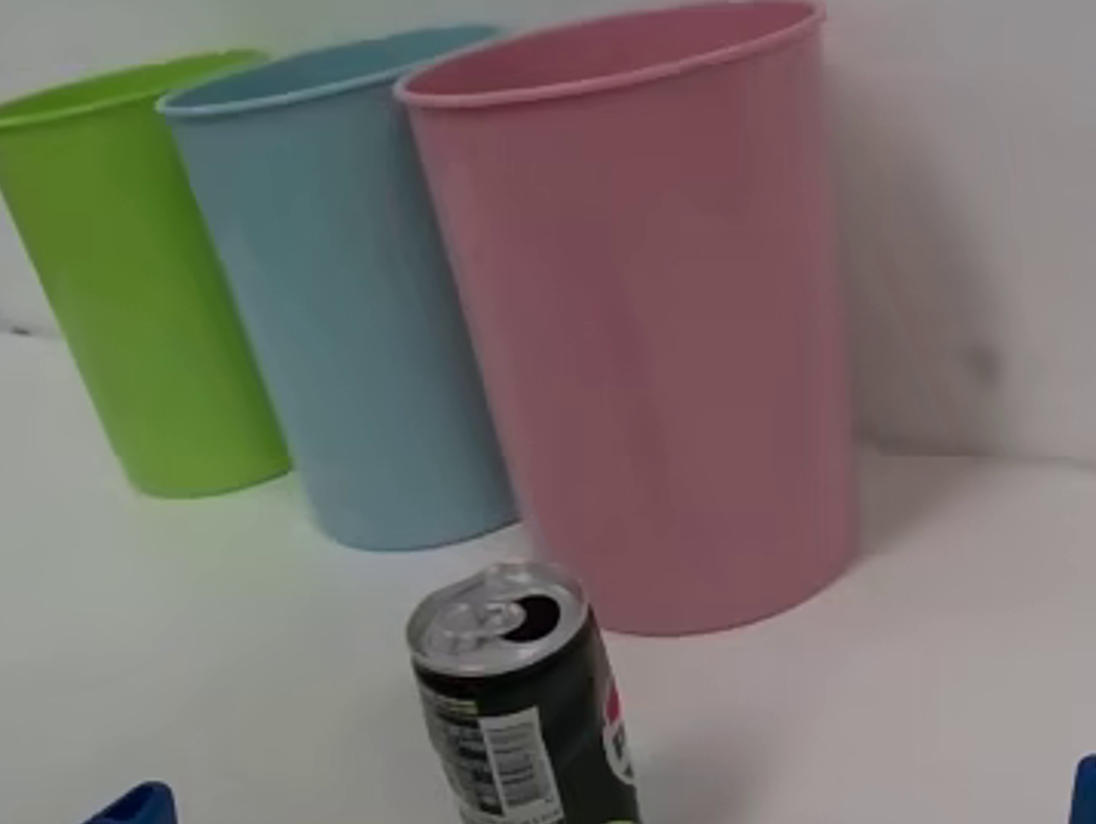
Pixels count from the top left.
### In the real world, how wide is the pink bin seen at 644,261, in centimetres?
Maybe 13.8 cm.

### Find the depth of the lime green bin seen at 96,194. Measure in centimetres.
It's roughly 60.5 cm from the lens.

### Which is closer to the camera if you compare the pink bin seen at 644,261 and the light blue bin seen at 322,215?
The pink bin is nearer the lens.

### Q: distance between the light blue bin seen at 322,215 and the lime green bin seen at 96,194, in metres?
I get 0.172 m.

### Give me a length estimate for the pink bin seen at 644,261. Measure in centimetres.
26.4 cm or so.

